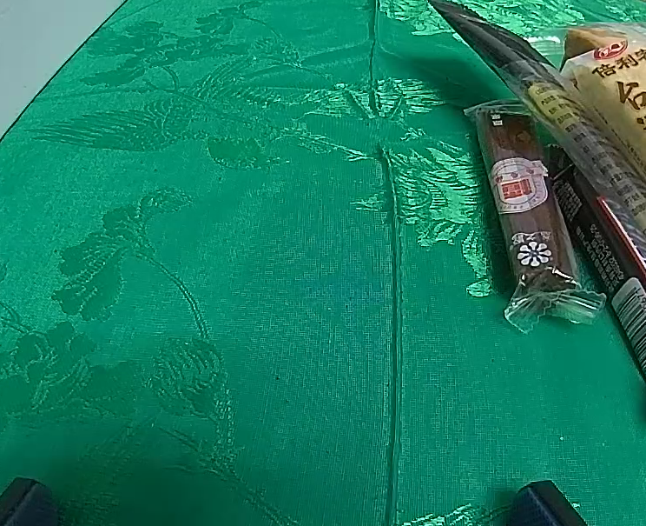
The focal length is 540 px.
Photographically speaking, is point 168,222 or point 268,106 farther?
point 268,106

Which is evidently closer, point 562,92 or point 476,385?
point 476,385

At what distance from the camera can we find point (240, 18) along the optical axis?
28.2 centimetres

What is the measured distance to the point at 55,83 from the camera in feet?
0.76

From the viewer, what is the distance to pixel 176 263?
151 mm

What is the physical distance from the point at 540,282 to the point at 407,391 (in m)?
0.05

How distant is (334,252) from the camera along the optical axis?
0.16 meters

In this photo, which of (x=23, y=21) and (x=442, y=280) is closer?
(x=442, y=280)

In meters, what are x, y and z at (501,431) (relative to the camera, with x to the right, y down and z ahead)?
(0.044, 0.040, 0.121)

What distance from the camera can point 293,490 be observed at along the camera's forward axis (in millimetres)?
109

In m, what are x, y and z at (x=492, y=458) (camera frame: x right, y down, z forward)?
(0.041, 0.045, 0.116)

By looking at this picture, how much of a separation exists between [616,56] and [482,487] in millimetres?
154

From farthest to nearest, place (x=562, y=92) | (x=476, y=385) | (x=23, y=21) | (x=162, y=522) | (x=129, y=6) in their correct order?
(x=129, y=6) > (x=23, y=21) > (x=562, y=92) > (x=476, y=385) > (x=162, y=522)

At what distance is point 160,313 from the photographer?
13.9 centimetres

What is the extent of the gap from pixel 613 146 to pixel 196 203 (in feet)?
0.46

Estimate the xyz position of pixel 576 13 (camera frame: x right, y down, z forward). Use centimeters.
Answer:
(20.1, -20.2, 35.8)

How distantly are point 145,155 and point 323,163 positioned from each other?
0.213 feet

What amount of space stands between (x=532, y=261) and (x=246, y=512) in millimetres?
102

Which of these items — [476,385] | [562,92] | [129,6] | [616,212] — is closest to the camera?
[476,385]

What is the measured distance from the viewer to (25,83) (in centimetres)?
20.9

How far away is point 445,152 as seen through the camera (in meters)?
0.20

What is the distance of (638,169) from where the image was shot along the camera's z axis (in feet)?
0.49

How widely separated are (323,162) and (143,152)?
66 millimetres
